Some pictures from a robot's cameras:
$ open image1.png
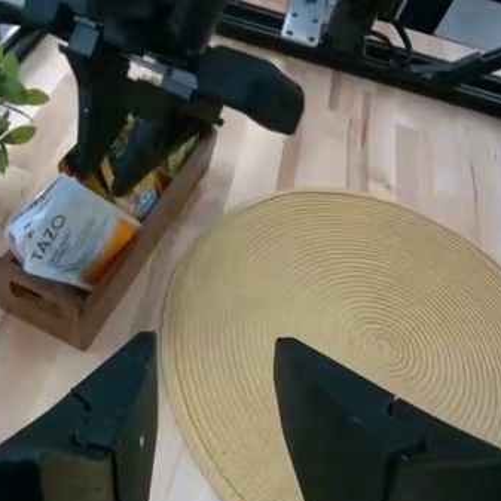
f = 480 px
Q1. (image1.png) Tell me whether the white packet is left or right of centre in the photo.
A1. left

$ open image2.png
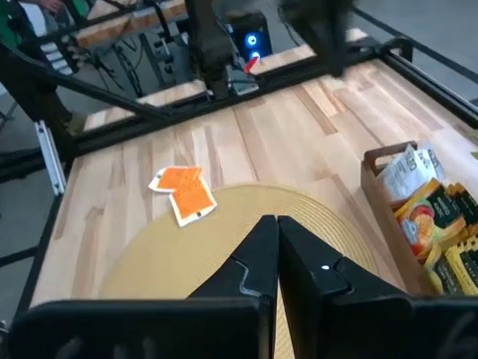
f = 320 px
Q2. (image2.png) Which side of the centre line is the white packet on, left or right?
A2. right

